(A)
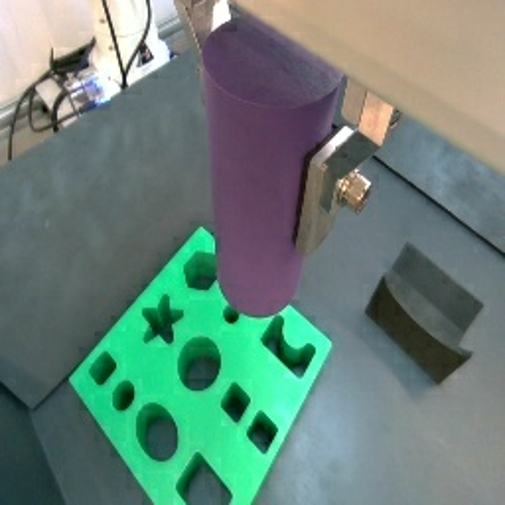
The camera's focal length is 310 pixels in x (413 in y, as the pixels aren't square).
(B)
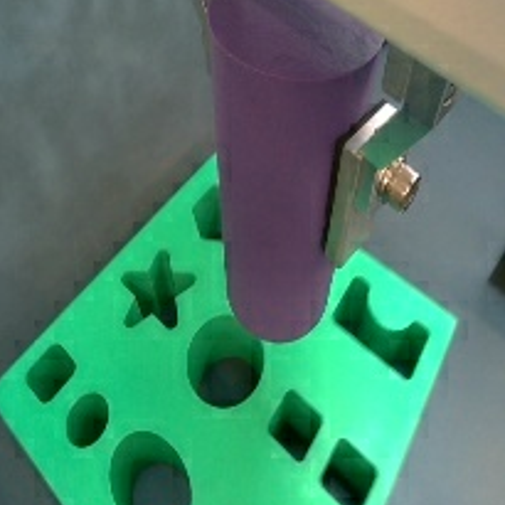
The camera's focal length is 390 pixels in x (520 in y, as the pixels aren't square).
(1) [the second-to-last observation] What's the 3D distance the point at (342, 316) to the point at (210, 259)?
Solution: approx. 21.0 cm
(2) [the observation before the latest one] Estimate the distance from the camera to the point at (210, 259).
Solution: approx. 46.5 cm
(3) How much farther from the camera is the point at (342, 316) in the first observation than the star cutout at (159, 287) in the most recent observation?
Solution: 14.8 cm
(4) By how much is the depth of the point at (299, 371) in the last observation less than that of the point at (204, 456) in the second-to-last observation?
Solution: 7.5 cm
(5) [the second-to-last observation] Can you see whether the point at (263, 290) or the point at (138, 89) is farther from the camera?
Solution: the point at (138, 89)
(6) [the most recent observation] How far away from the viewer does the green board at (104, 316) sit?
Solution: approx. 28.2 cm
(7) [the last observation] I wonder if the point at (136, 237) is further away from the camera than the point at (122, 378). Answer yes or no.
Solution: yes
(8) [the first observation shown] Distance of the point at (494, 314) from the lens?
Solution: approx. 47.1 cm
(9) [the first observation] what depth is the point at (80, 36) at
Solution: approx. 76.3 cm
